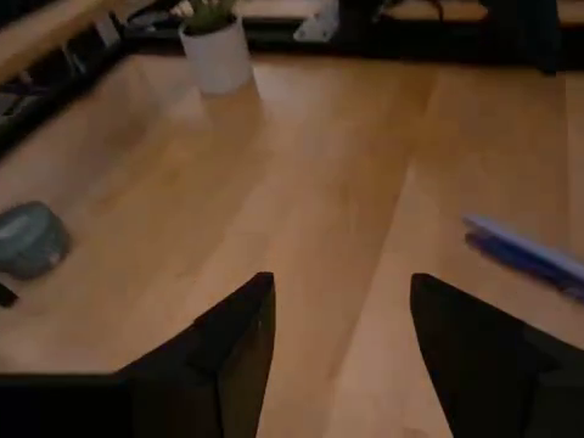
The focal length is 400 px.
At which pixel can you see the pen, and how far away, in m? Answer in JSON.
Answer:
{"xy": [578, 280], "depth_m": 0.256}

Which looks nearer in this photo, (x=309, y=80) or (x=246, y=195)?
(x=246, y=195)

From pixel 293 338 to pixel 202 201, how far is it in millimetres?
166

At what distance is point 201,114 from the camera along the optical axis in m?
0.468

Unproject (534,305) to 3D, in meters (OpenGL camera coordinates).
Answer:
(0.162, -0.058, -0.255)

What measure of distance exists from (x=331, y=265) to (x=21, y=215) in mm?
260

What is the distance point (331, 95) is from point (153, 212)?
0.234 meters

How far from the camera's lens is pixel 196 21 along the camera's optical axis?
1.456ft

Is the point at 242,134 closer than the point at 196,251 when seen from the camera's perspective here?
No

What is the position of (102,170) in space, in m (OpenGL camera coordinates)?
(-0.203, 0.052, -0.430)

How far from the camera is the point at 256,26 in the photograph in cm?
56.7

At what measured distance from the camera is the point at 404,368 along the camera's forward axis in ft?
0.799

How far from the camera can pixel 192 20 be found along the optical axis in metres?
0.445

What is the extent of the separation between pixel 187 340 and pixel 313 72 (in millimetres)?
469

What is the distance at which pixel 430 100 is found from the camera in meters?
0.417

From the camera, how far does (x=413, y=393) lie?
0.763 ft

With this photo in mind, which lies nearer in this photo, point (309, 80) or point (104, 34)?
point (309, 80)

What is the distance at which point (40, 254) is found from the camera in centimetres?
32.9
